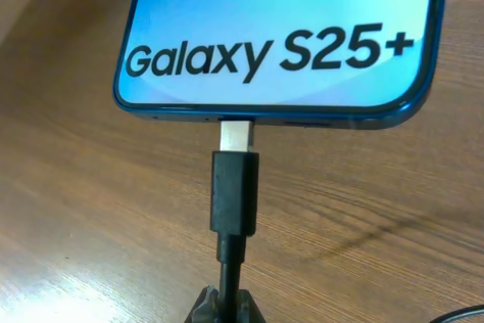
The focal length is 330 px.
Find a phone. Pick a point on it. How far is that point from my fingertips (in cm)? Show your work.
Where the fingertips would meet: at (230, 305), depth ≈ 9.5 cm
Phone: at (313, 62), depth ≈ 6.6 cm
Ahead = object depth - fingertip depth = 6.6 - 9.5 = -2.9 cm
Right of the fingertips ≈ 1.7 cm
Down from the fingertips ≈ -5.9 cm
Distance = √(ahead² + right² + down²) = √((-2.9)² + 1.7² + (-5.9)²) = 6.8 cm
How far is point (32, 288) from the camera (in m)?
0.431
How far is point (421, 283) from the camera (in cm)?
27.1
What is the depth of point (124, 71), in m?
0.088
